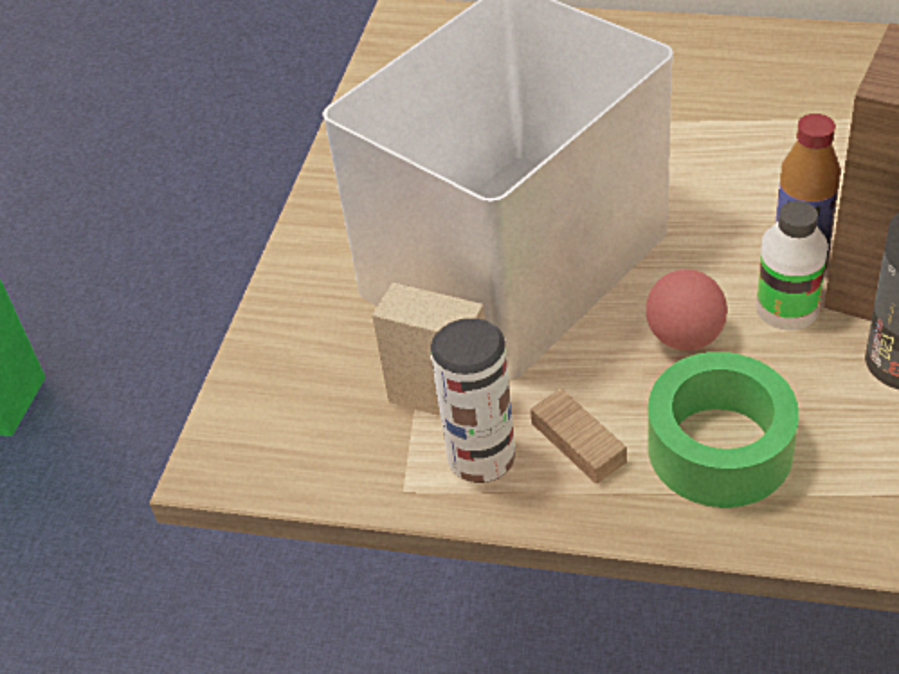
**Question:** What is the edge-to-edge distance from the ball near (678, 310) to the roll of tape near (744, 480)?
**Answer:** 0.028 meters

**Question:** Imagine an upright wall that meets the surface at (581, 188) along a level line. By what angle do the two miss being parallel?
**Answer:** 0°

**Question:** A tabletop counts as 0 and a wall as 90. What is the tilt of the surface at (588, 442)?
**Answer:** 0°

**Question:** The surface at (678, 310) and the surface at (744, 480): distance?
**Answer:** 0.154 meters

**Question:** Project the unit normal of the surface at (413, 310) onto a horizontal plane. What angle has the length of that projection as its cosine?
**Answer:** 90°

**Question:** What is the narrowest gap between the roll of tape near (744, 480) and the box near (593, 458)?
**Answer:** 0.017 meters

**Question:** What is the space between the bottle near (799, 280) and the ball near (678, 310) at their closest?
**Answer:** 0.035 meters

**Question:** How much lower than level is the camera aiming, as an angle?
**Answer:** 47°

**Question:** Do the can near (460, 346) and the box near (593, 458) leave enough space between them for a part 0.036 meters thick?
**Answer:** no

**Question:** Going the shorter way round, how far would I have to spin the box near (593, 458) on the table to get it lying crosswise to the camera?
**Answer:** 53°

